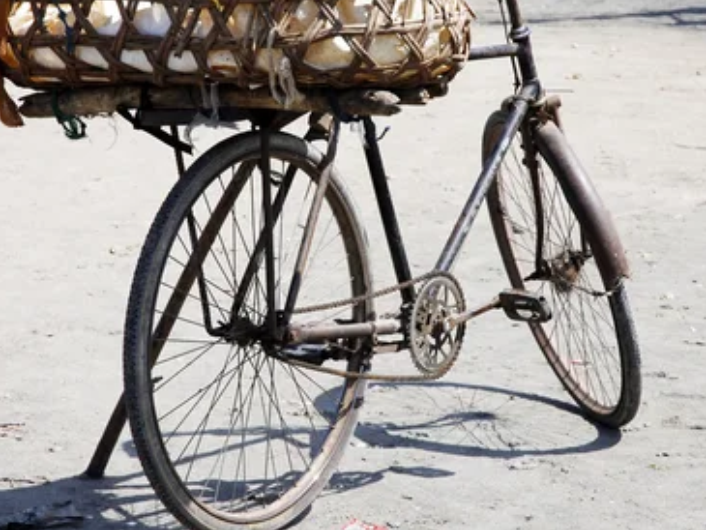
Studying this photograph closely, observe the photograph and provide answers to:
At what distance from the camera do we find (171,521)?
4.01 metres

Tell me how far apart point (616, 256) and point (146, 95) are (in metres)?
1.46

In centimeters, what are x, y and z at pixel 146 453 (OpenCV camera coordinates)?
(-45, 41, 363)

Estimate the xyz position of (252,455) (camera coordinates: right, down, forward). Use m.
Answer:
(-0.27, 0.51, 4.46)

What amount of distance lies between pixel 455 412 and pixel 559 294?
466 mm

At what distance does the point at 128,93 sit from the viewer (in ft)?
12.1

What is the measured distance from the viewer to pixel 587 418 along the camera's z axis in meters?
4.83

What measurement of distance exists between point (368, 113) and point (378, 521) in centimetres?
101

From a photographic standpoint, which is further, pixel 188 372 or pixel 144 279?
pixel 188 372

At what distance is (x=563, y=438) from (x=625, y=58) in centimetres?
558

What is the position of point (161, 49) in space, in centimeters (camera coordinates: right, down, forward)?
(-41, -46, 354)

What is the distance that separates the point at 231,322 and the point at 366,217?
9.23 ft

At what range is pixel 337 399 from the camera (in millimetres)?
4861

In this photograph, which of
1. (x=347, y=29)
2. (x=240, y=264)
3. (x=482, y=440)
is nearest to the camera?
(x=347, y=29)

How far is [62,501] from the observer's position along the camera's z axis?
4.06 metres

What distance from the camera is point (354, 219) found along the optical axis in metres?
4.30

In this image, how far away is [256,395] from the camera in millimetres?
4901

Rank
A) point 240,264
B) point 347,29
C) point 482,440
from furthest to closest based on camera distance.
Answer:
point 240,264 → point 482,440 → point 347,29

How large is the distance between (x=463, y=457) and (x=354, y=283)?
56 cm

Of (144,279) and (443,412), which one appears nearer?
(144,279)

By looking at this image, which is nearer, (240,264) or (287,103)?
(287,103)

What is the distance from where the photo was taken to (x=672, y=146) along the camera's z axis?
311 inches

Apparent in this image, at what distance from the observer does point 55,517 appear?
3924 mm
